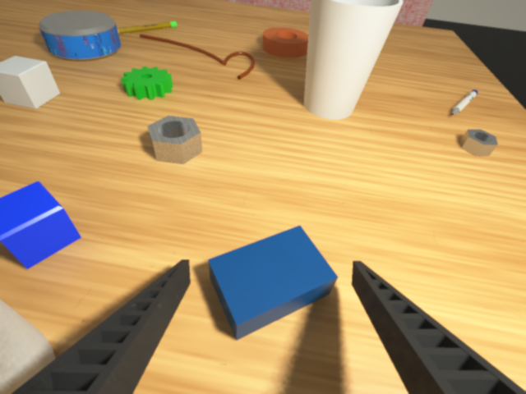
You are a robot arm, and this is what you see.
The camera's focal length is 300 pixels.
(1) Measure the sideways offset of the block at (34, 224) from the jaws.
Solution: Left: 12.6cm
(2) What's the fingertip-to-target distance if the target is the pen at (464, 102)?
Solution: 33.3cm
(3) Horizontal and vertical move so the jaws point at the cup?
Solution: Right: 6.3cm, up: 14.4cm
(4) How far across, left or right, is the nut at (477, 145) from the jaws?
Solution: Right: 19.5cm
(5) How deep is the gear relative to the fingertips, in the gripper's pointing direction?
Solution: 17.1cm
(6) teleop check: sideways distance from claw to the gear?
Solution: Left: 12.8cm
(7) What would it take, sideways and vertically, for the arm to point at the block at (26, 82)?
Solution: Left: 22.1cm, up: 12.0cm
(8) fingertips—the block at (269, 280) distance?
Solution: 0.7cm
